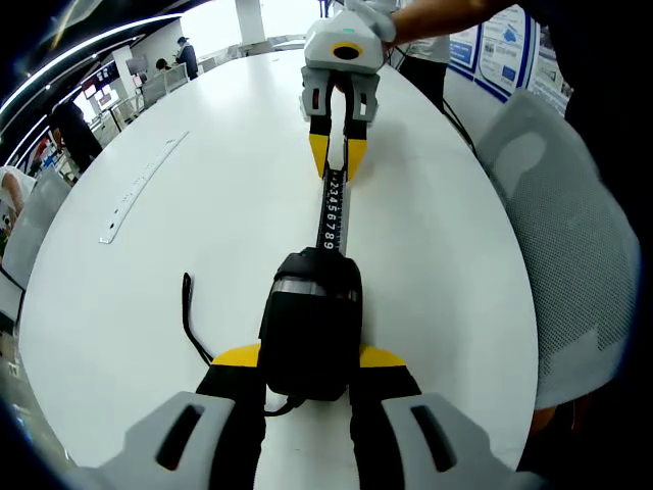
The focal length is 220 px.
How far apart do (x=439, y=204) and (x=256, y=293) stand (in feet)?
0.748

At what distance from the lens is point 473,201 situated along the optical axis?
0.232 metres

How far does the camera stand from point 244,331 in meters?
0.168

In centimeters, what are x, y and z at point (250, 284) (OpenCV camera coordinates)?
(-6.2, 3.2, 19.1)

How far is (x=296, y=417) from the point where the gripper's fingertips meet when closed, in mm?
75

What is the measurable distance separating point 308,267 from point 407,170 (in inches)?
9.29

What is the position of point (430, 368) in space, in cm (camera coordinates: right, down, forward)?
(9.4, 9.9, 14.2)

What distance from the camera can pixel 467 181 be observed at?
25.4cm

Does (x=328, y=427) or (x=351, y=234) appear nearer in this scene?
(x=328, y=427)

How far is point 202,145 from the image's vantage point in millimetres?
338

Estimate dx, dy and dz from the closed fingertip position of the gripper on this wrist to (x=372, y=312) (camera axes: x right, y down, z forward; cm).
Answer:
(4.3, -0.5, 5.6)

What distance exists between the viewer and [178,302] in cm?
18.2

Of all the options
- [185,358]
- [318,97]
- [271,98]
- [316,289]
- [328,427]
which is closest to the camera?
[316,289]

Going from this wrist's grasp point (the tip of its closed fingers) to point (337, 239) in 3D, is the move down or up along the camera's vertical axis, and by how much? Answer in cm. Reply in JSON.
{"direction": "up", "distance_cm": 6.8}

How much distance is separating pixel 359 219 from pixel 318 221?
43 mm

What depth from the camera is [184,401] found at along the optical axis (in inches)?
2.06

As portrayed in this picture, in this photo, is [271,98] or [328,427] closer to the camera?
[328,427]

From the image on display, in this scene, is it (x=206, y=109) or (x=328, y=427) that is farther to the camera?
(x=206, y=109)

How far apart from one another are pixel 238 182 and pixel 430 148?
30.4 centimetres

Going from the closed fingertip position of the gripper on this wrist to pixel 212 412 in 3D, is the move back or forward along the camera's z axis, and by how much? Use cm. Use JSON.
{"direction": "back", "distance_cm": 6.5}

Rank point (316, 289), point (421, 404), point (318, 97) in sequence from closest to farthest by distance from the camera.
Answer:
point (421, 404), point (316, 289), point (318, 97)

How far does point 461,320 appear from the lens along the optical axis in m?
0.160

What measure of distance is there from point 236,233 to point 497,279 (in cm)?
29.4

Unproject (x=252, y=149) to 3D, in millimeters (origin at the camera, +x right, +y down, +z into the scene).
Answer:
(-103, -159, 307)

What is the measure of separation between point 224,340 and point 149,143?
0.588 metres

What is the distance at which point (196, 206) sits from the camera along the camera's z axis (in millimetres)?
249

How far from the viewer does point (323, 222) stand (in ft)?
0.684
